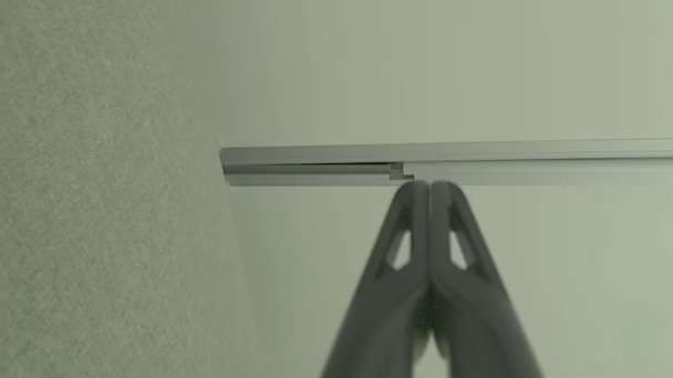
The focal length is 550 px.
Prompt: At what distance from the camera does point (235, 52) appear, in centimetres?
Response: Around 70.1cm.

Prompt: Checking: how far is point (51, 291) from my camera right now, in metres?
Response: Around 0.246m.

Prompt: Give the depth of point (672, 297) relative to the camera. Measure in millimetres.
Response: Around 709mm.

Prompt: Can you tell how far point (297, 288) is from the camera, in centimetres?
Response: Around 85.8cm.

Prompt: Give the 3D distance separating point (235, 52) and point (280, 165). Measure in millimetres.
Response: Around 156mm.

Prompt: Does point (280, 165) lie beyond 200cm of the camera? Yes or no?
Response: No.

